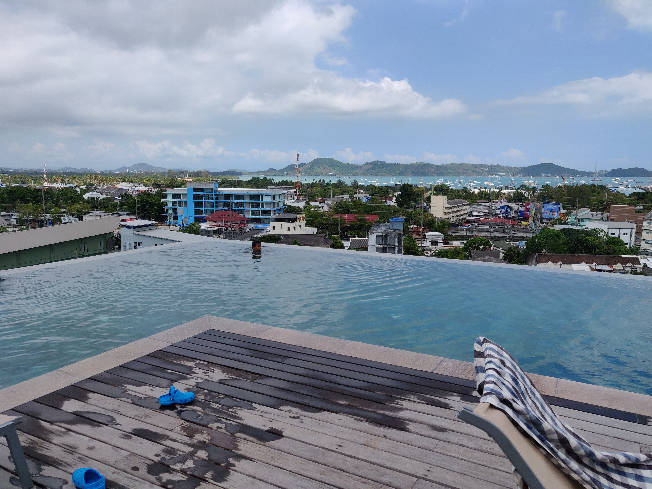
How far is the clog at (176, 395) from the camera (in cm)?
304.2
